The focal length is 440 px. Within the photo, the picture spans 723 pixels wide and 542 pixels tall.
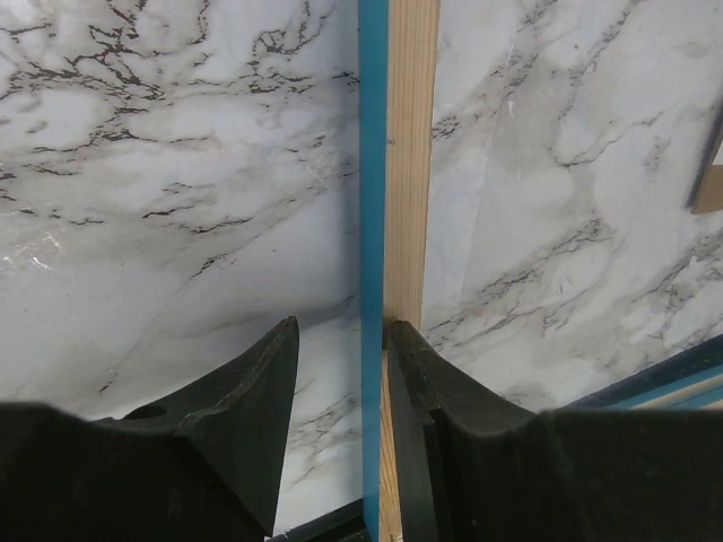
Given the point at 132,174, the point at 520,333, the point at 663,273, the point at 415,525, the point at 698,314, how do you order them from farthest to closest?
the point at 698,314, the point at 663,273, the point at 520,333, the point at 132,174, the point at 415,525

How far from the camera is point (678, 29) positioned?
0.551 feet

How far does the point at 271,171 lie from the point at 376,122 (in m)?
0.03

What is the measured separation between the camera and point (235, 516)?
0.07 metres

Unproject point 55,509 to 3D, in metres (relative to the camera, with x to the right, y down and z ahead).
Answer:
(-0.025, 0.019, 0.036)

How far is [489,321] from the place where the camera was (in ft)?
0.65

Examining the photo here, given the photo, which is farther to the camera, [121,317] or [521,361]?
[521,361]

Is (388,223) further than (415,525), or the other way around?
(388,223)

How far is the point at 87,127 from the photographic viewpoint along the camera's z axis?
11.0 centimetres

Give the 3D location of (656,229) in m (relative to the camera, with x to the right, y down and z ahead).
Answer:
(0.145, -0.023, 0.217)

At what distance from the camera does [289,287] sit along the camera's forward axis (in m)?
0.15

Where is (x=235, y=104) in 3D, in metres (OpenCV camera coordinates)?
(-0.035, -0.047, 0.120)

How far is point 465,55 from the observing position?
140mm

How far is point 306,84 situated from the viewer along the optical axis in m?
0.12

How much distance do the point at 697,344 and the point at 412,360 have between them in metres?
0.28

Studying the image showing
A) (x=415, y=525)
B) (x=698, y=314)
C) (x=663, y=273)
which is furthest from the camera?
(x=698, y=314)

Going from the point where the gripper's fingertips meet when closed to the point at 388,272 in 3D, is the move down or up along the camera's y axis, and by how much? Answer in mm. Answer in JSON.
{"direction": "up", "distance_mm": 20}

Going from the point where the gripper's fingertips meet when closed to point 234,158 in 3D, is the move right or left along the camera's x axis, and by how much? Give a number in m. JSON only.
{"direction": "left", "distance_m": 0.031}

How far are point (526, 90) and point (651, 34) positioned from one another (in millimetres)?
58

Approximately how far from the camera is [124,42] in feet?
0.34

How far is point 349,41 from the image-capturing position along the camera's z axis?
0.12m

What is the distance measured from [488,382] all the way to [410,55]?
0.515ft

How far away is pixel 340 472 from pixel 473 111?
0.538ft

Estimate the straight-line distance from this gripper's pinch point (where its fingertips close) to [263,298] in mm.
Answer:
30

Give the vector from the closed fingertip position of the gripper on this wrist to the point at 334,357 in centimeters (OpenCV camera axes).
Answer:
(-0.5, 1.3, 2.4)

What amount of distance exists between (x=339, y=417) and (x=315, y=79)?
132mm

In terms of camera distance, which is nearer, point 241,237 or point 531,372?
point 241,237
